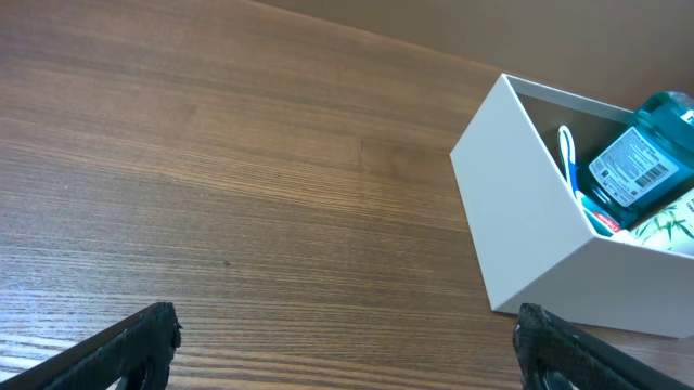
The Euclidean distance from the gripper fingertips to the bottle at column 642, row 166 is 14.1 inches.
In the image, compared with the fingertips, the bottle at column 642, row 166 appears higher.
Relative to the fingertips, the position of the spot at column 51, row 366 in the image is lower.
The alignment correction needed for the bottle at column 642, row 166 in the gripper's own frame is 10.7 inches to the right and 1.7 inches down.
